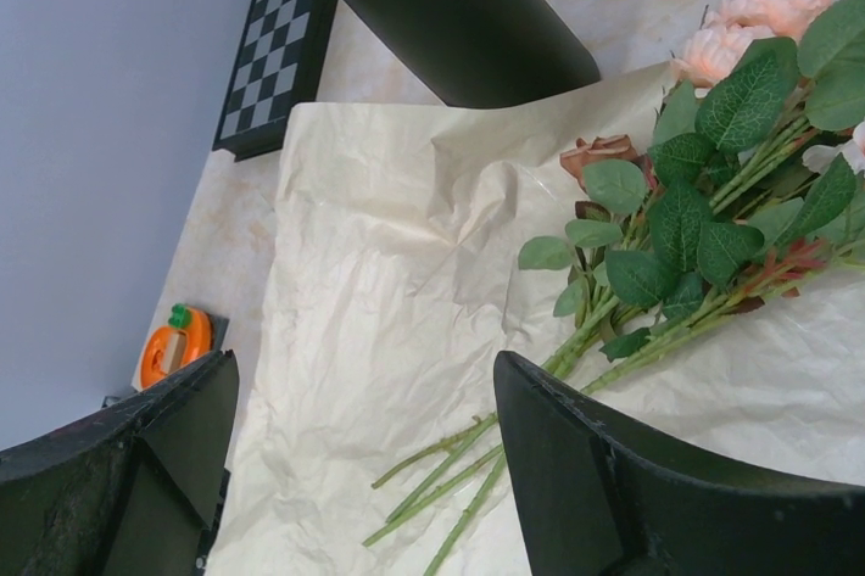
- Turning the image 90 degrees clockwise, in which half would the bouquet land, top or bottom? Answer in JSON.
- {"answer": "bottom"}
- Which border of the image, right or left, is nearer to the bouquet? Answer in JSON.
- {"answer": "right"}
- Sorting by position in the frame with the lowest in the image listed first, which of the bouquet or the brown rose @ 606,149 comes first? Answer in JSON.
- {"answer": "the bouquet"}
